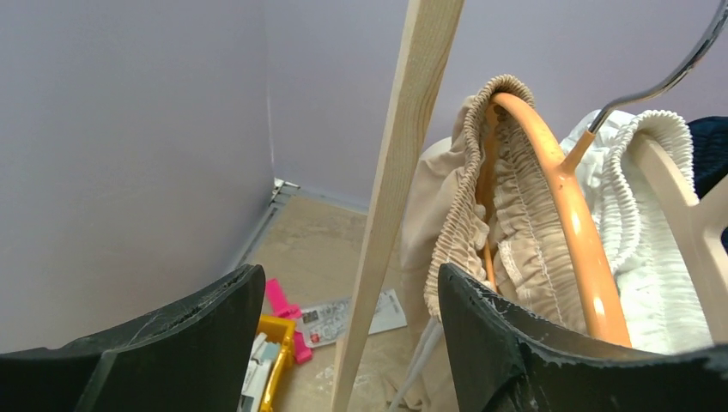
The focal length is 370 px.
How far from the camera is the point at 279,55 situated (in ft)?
2.12

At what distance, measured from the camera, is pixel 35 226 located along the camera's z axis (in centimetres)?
33.8

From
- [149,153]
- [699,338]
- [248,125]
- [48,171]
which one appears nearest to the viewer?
[699,338]

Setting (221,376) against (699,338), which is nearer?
(221,376)

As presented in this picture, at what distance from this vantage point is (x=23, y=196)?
0.32 meters

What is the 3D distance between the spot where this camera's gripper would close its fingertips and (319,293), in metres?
0.52

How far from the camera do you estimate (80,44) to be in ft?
1.11

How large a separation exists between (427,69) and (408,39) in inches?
0.43

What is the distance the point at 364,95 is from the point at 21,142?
0.47 meters

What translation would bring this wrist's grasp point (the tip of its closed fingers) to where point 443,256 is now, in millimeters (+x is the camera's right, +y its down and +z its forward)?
(50, 2, 64)

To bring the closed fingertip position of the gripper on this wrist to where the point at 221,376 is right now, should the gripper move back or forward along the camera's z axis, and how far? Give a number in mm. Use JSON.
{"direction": "back", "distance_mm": 43}

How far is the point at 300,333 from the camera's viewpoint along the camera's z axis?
58.0 centimetres

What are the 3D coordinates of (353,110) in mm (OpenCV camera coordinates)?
(-30, -182, 677)

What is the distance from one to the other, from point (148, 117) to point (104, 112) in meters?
0.06

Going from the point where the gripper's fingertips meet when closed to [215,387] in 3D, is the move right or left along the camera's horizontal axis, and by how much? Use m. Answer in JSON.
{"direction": "left", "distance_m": 0.034}

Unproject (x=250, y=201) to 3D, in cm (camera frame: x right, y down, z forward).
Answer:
(-24.2, -1.7, 74.9)

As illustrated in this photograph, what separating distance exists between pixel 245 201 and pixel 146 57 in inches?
13.82

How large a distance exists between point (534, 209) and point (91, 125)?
0.42 metres

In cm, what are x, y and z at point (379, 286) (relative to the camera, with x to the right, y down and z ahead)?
(0.6, 4.3, 20.6)

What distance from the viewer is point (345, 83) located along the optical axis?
64.7 cm

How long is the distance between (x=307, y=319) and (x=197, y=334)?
538 millimetres

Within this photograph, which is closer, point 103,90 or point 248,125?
point 103,90

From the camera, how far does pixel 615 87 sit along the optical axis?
0.54 meters

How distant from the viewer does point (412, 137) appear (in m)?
0.13

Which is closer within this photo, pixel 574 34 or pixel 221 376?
pixel 221 376

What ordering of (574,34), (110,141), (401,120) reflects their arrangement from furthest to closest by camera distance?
(574,34), (110,141), (401,120)

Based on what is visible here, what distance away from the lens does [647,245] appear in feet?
0.72
